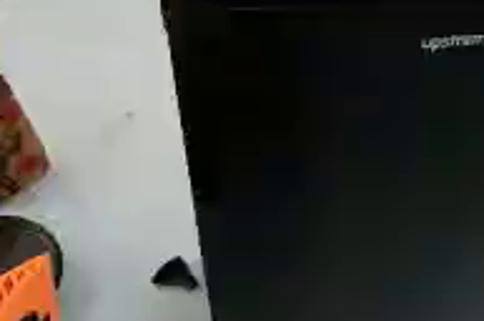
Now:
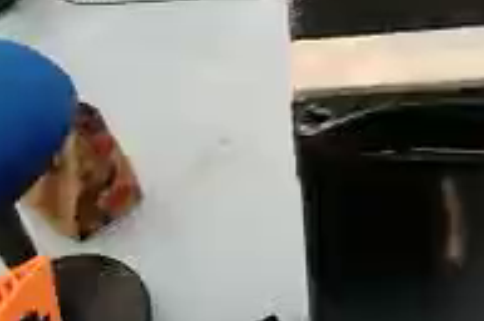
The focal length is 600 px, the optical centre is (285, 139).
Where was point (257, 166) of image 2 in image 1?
[160, 134]
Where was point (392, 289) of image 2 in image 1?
[247, 132]
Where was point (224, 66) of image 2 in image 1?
[126, 47]
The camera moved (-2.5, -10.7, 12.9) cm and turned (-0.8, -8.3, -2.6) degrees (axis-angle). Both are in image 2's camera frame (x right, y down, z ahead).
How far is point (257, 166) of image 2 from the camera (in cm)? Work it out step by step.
In image 1: (160, 134)
Lens distortion: small
Without the rotation = (160, 134) rotated by (0.8, 8.3, 2.6) degrees = (249, 122)
Parallax in y = 122 - 166 = -44 px
Pixels from centre = 122 - 139 = -17 px
Depth = (focal length * move down - pixels from centre * move ahead) / parallax = (600 * (-10.7) - (-17) * 12.9) / (-44) = (-6420 - (-219.3)) / (-44) = -6200.7 / (-44) = 140.9 cm
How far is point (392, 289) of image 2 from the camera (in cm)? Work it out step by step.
In image 1: (247, 132)
Lens distortion: small
Without the rotation = (247, 132) rotated by (0.8, 8.3, 2.6) degrees = (335, 124)
Parallax in y = 124 - 289 = -165 px
Pixels from centre = 124 - 139 = -15 px
Depth = (focal length * move down - pixels from centre * move ahead) / parallax = (600 * (-10.7) - (-15) * 12.9) / (-165) = (-6420 - (-193.5)) / (-165) = -6226.5 / (-165) = 37.7 cm
